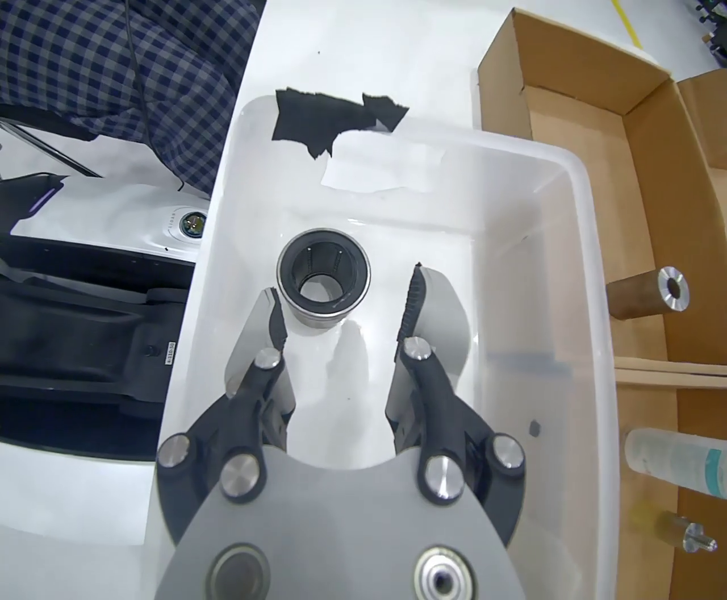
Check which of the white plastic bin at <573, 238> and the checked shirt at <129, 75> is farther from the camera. It's the checked shirt.
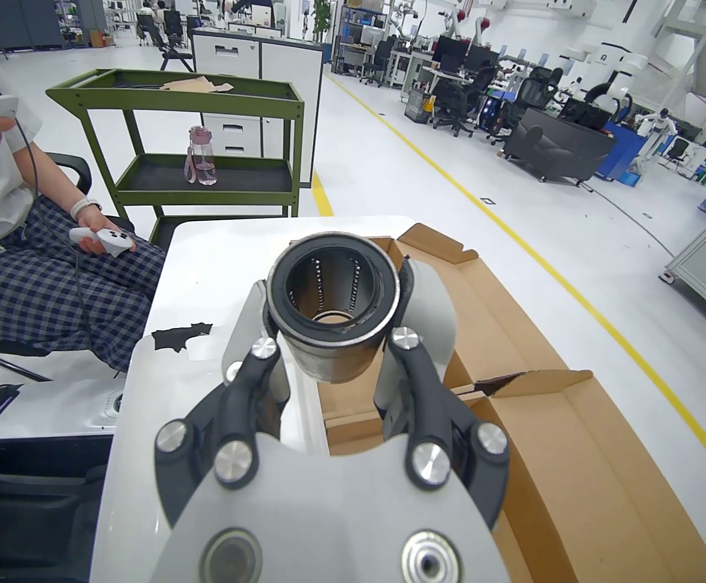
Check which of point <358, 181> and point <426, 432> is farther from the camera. It's point <358, 181>.
